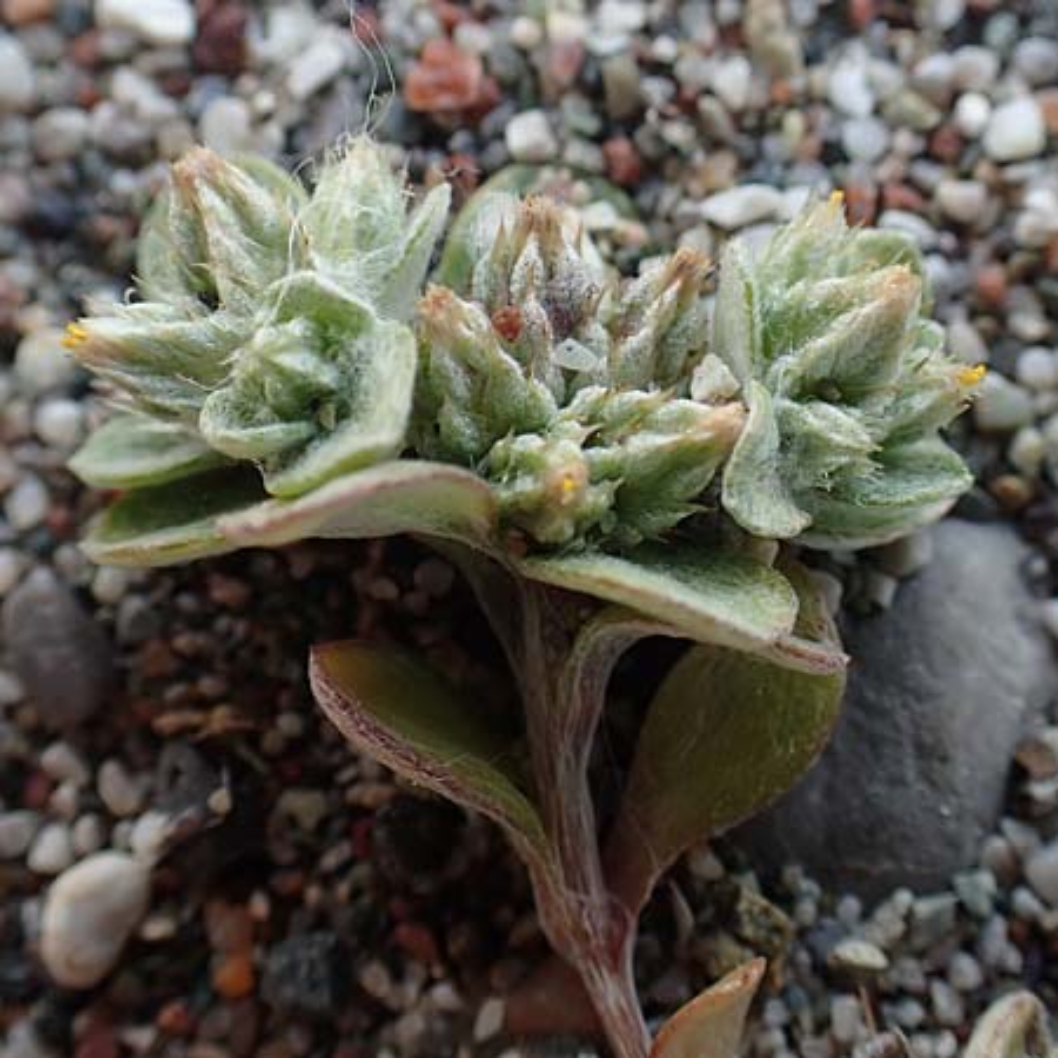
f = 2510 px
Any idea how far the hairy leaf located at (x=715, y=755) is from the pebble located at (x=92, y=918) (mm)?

21

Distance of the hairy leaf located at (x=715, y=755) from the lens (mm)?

75

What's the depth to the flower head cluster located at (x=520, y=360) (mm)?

68

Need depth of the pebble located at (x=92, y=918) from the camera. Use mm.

80

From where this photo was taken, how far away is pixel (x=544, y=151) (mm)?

84

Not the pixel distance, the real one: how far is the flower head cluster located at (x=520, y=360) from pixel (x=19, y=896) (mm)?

27

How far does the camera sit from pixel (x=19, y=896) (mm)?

82

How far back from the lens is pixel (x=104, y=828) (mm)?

82

